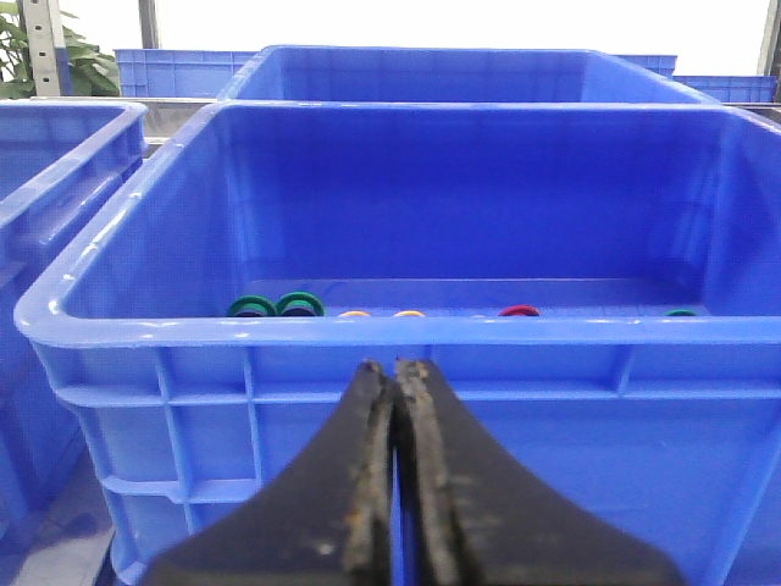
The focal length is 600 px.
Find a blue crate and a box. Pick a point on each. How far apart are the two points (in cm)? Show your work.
Blue crate: pixel (321, 73), depth ≈ 74.8 cm
Box: pixel (619, 216), depth ≈ 51.7 cm
Offset in the image plane ≈ 34.4 cm
Depth offset = 74.8 - 51.7 = 23.1 cm
Straight-line distance = √(offset in the image plane² + depth offset²) = √(34.4² + 23.1²) = 41.4 cm
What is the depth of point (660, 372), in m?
0.21
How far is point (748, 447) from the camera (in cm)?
23.5
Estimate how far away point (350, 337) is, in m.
0.20
